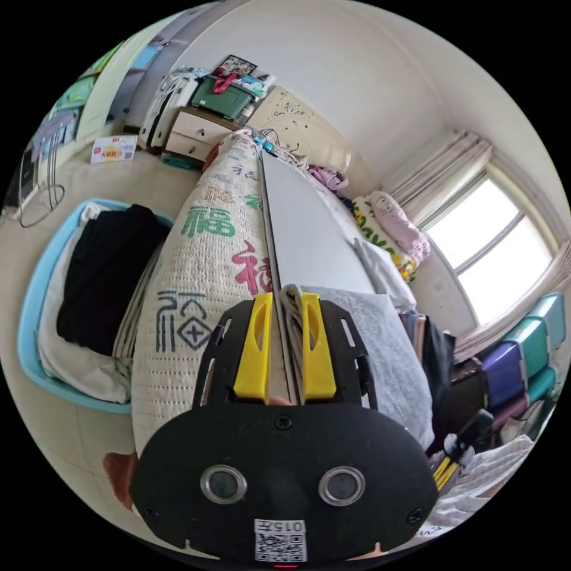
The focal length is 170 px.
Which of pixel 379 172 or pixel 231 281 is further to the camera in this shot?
pixel 379 172

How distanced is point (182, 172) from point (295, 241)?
156.2 centimetres

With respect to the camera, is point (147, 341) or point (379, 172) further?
point (379, 172)

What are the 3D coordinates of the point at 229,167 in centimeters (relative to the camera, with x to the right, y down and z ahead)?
(-23.0, -48.7, 53.2)

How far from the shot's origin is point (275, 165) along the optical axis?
902 mm

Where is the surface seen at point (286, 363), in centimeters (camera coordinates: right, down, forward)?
(-0.2, 9.6, 21.0)

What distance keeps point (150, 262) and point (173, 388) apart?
1.371 ft

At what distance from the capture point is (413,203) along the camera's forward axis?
1.733 meters

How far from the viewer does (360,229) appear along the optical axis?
1.522 meters

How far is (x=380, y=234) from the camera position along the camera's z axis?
4.925 ft

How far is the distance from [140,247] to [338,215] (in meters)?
1.226

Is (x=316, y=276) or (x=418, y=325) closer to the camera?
(x=316, y=276)

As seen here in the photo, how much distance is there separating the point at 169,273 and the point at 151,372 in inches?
5.32

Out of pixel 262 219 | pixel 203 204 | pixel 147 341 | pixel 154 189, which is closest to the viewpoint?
pixel 147 341

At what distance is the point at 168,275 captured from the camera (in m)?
0.202

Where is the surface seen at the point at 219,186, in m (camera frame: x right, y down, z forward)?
(-0.200, -0.303, 0.408)

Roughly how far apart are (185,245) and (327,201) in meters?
1.294

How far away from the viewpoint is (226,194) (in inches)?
15.64

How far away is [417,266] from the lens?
1518 millimetres

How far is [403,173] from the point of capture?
187.3 centimetres

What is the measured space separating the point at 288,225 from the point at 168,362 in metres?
0.409

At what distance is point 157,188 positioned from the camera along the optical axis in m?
0.874

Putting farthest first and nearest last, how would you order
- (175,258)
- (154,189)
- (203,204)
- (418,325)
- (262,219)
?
(154,189), (418,325), (262,219), (203,204), (175,258)
